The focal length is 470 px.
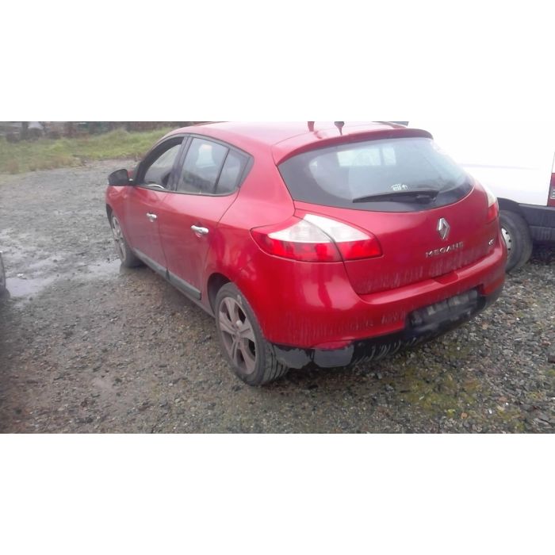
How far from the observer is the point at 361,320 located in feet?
5.77

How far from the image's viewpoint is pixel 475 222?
1.99m

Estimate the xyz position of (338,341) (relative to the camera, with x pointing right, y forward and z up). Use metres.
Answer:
(0.23, 1.78, -0.24)

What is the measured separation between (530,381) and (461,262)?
23.7 inches

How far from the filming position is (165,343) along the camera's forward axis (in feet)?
8.19

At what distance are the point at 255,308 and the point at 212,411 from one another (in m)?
0.48

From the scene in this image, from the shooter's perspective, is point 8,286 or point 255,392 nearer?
point 255,392

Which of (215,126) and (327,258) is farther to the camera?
(215,126)

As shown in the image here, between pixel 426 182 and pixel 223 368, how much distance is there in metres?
1.26

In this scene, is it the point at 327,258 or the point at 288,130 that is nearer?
the point at 327,258

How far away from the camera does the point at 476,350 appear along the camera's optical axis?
225 centimetres

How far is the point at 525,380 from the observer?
6.64 ft

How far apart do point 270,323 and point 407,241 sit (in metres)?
0.61

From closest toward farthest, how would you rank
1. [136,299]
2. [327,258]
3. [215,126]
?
[327,258], [215,126], [136,299]

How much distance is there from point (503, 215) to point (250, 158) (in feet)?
6.16

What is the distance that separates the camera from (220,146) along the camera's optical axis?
2.35 m

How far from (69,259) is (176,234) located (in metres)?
0.87

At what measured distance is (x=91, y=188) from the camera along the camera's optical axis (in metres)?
3.12

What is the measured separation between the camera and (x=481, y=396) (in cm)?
195

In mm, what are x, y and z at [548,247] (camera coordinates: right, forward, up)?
(1812, 3158, 199)

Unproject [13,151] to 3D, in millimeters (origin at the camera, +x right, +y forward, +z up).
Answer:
(-1329, 2373, 636)

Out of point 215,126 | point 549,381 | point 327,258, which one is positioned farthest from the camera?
point 215,126

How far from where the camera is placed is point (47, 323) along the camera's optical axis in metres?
2.58
